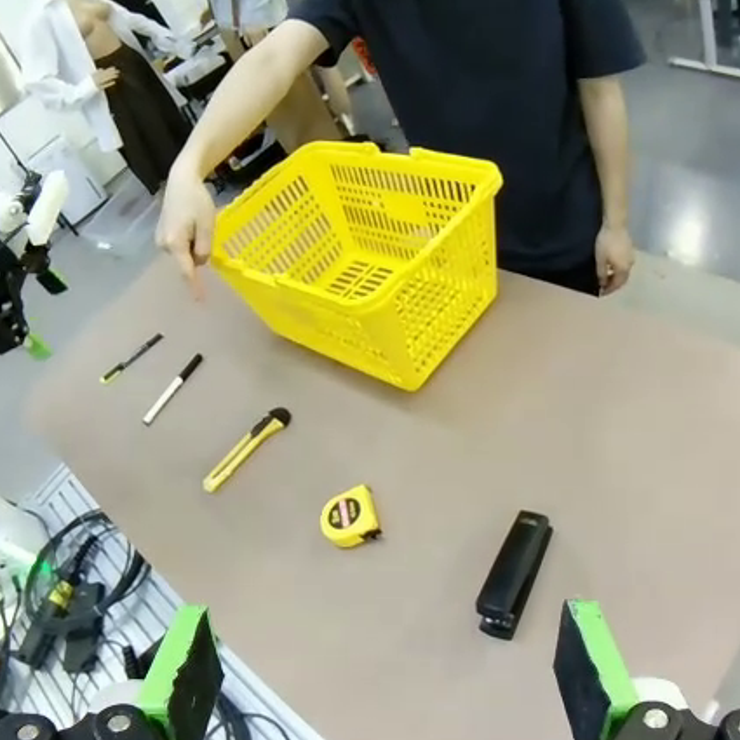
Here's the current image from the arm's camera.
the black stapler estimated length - 12.0 centimeters
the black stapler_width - 4.0 centimeters
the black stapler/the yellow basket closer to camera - The black stapler
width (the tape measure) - 6.1 centimeters
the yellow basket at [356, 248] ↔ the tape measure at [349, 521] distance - 47.2 centimeters
